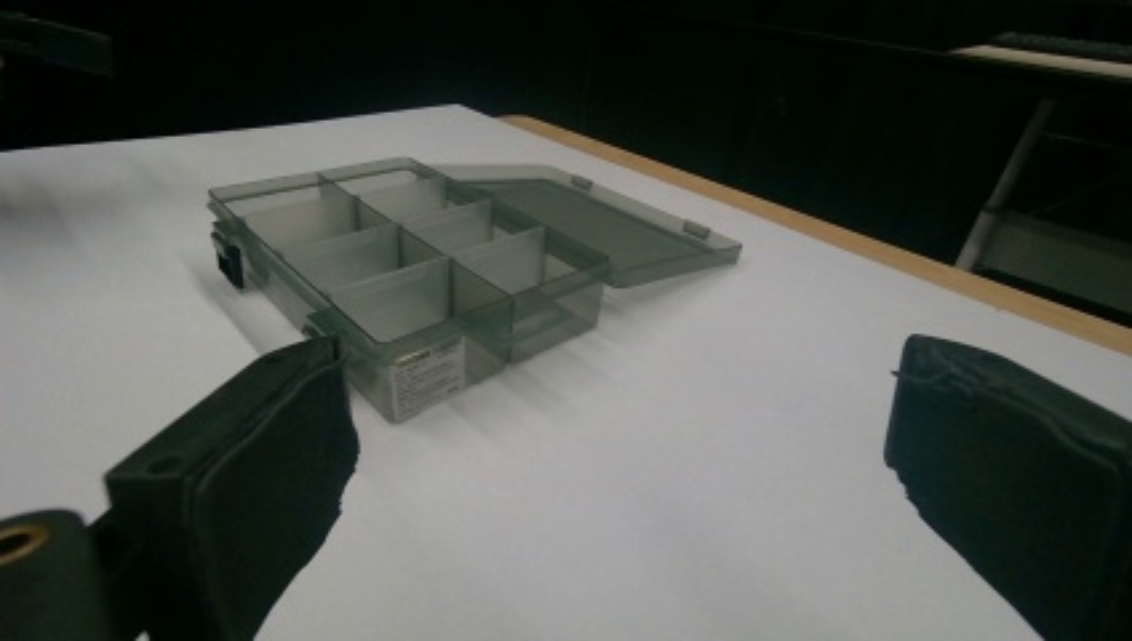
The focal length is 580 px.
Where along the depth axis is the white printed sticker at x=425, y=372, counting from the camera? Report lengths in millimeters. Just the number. 238
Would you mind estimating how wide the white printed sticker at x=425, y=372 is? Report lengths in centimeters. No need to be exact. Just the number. 3
